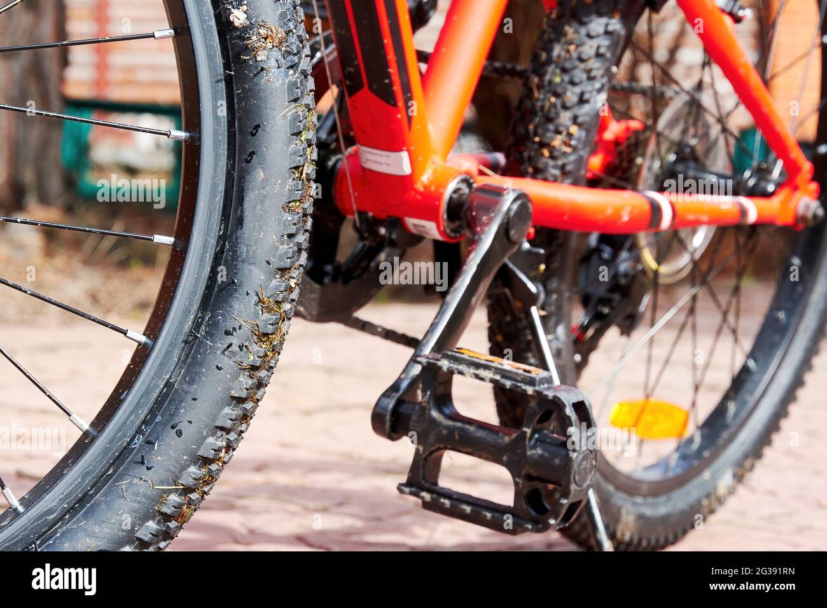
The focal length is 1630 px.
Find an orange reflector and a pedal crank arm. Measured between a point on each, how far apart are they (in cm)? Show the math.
Orange reflector: pixel (651, 418), depth ≈ 162.2 cm
Pedal crank arm: pixel (471, 285), depth ≈ 100.8 cm
Gap in the image plane ≈ 23.8 cm
Depth gap = 162.2 - 100.8 = 61.4 cm
Total distance = √(gap in the image plane² + depth gap²) = √(23.8² + 61.4²) = 65.9 cm
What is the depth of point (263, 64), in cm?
88.1
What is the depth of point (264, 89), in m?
0.88
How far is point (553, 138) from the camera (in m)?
1.08
